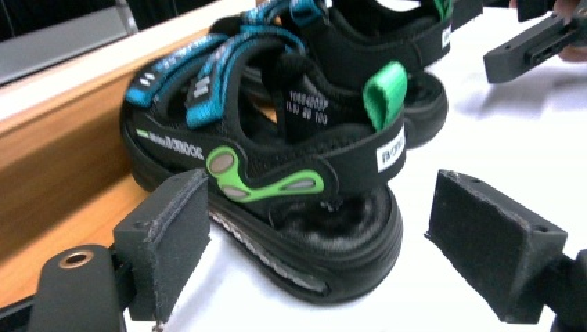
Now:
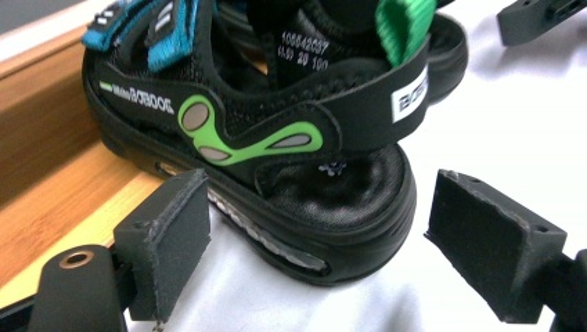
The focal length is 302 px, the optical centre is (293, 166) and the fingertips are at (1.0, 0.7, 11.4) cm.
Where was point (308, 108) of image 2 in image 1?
[313, 160]
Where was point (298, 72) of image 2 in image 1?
[302, 123]
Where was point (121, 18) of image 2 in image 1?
[160, 81]
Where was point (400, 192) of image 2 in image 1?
[388, 225]
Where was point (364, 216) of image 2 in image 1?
[358, 244]
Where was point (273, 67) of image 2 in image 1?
[281, 117]
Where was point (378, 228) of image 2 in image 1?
[370, 255]
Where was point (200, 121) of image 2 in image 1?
[225, 166]
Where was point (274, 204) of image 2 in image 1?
[284, 234]
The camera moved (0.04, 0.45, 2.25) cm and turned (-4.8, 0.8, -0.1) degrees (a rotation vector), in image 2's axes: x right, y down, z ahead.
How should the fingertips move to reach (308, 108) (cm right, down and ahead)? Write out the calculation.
In image 1: (313, 160)
Lens distortion: small
Corrected for the turn = (313, 160) rotated by (4.8, -0.8, 0.1) degrees = (309, 135)
Disparity in y = 135 - 108 = 27 px
Pixels from centre = 135 - 166 = -31 px
Depth = (focal length * move down - pixels from centre * move ahead) / disparity = (302 * 0.45 - (-31) * 2.25) / 27 = (135.9 - (-69.75)) / 27 = 205.65 / 27 = 7.6 cm
Right of the camera = (x - centre x) * depth / focal length = (308 - 293) * 7.6 / 302 = 0.4 cm
Down from the camera = (y - centre y) * depth / focal length = (108 - 166) * 7.6 / 302 = -1.5 cm
Offset = (right, down, depth) - fingertips = (0.4, -1.5, 7.6) - (1.0, 0.7, 11.4) = (-0.6, -2.2, -3.8) cm
Would closing now pinch that exact spot? no
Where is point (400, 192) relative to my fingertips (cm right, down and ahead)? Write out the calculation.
In image 1: (388, 225)
Lens distortion: small
Corrected for the turn = (388, 225) rotated by (4.8, -0.8, 0.1) degrees = (382, 199)
Disparity in x = 382 - 400 = -18 px
Pixels from centre = 382 - 293 = 89 px
Depth = (focal length * move right - pixels from centre * move ahead) / disparity = (302 * 0.04 - 89 * 2.25) / (-18) = (12.08 - 200.25) / (-18) = -188.17 / (-18) = 10.5 cm
Right of the camera = (x - centre x) * depth / focal length = (400 - 293) * 10.5 / 302 = 3.7 cm
Down from the camera = (y - centre y) * depth / focal length = (192 - 166) * 10.5 / 302 = 0.9 cm
Offset = (right, down, depth) - fingertips = (3.7, 0.9, 10.5) - (1.0, 0.7, 11.4) = (2.7, 0.2, -0.9) cm
Would closing now pinch that exact spot? maybe
